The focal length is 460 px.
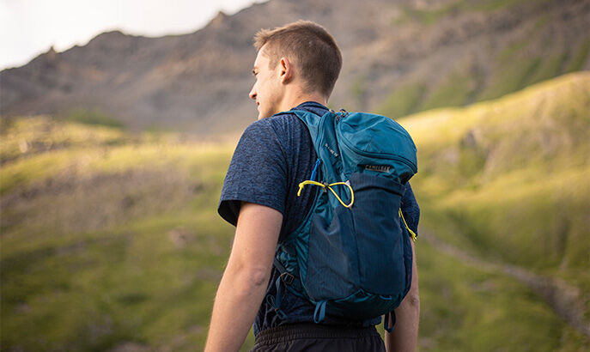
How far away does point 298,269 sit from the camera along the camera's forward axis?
286 centimetres

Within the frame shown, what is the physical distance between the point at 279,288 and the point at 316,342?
40cm

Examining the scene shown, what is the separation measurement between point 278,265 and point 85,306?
53.1 meters

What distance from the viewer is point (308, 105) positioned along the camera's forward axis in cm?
327

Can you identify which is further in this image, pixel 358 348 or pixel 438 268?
pixel 438 268

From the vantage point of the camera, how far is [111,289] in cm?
5325

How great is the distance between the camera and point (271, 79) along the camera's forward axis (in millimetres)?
3424

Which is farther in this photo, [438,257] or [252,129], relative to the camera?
[438,257]

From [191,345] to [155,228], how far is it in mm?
28245

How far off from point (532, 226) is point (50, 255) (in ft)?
244

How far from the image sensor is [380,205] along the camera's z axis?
8.77ft

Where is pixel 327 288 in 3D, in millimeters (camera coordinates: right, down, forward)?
(189, 654, 2664)

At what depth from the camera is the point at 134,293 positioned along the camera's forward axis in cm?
5288

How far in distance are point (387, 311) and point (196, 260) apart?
56.8 metres

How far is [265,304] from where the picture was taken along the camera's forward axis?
3016 millimetres

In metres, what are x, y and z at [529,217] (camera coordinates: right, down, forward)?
(40.43, 7.18, 79.31)

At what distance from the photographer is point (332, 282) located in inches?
104

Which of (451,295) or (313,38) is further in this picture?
(451,295)

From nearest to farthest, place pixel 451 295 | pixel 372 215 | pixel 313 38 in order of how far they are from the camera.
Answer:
1. pixel 372 215
2. pixel 313 38
3. pixel 451 295

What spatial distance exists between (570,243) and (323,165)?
81.2 meters

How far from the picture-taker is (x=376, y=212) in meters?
2.66

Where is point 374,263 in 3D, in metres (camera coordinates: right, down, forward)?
(0.45, 0.50, 2.62)

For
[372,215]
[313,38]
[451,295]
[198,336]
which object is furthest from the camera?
[451,295]
